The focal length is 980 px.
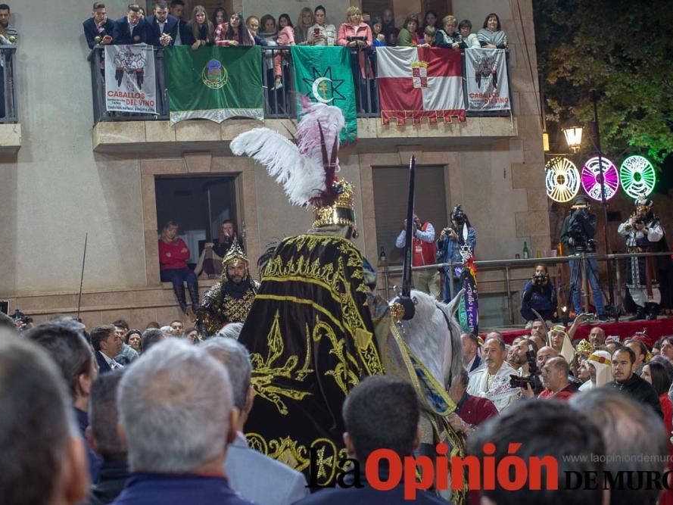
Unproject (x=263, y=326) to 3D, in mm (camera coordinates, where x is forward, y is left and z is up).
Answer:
(5798, 433, -437)

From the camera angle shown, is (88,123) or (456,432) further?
(88,123)

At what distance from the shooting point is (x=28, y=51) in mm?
17496

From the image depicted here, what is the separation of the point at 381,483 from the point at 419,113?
16.1m

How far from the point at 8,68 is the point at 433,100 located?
7.75 metres

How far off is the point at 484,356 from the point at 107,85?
1045cm

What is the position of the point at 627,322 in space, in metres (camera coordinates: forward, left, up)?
(16.08, -4.75, -1.14)

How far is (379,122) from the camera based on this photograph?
18584mm

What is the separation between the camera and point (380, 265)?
18787 millimetres

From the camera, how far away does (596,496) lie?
2.39 m

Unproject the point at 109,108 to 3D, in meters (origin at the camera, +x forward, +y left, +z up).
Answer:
(16.73, 3.87, 2.45)

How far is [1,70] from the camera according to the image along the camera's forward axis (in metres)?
16.9

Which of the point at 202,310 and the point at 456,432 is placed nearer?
the point at 456,432

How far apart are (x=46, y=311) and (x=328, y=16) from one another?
7.92 metres

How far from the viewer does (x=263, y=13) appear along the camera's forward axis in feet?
62.4

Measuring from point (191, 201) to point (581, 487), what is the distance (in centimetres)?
1783

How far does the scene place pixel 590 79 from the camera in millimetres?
24777

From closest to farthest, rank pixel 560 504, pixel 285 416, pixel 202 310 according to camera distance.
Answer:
1. pixel 560 504
2. pixel 285 416
3. pixel 202 310

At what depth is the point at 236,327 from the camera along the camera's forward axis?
681 cm

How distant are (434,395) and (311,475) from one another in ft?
3.43

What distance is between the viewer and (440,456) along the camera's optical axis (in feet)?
18.1

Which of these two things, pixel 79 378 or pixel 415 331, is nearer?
pixel 79 378

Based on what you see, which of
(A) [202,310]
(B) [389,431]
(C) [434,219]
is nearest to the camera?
(B) [389,431]
